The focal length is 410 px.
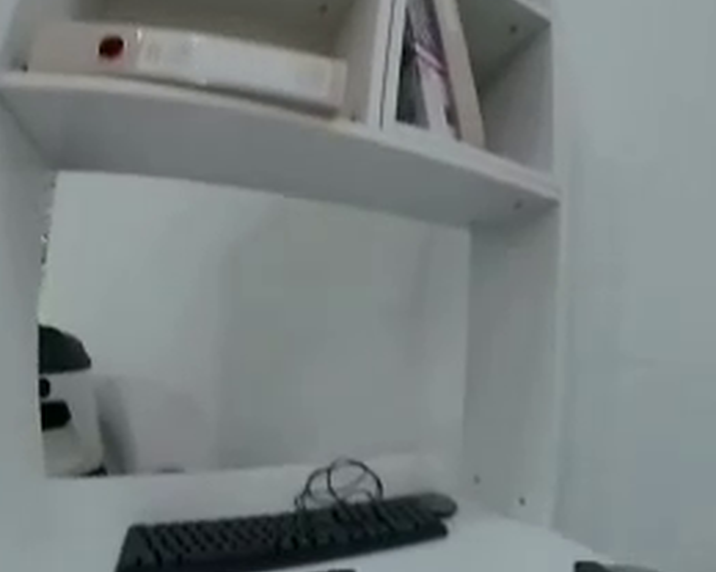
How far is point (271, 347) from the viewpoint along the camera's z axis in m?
1.00

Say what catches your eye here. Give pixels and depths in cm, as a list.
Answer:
- keyboard [279, 534]: 47.3 cm

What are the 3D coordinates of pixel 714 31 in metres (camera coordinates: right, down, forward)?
(0.731, -0.626, 0.670)

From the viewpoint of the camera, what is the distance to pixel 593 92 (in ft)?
2.55

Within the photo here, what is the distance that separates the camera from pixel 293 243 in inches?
39.92

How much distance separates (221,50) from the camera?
1.341 ft

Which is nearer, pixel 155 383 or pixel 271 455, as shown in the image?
pixel 271 455

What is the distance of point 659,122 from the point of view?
706 millimetres

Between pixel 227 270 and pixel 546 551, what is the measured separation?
949mm

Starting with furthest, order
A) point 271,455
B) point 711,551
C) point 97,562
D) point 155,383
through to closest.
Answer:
1. point 155,383
2. point 271,455
3. point 711,551
4. point 97,562

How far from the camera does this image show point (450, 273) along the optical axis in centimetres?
84.8

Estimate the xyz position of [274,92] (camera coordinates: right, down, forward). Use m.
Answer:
(-0.088, -0.194, 0.421)

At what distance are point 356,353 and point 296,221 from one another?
0.35 meters

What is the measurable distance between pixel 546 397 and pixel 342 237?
1.932ft

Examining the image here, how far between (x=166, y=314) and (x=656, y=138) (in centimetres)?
125.5

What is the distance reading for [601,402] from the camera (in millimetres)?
675

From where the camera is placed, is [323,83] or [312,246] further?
[312,246]

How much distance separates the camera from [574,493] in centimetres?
66.4
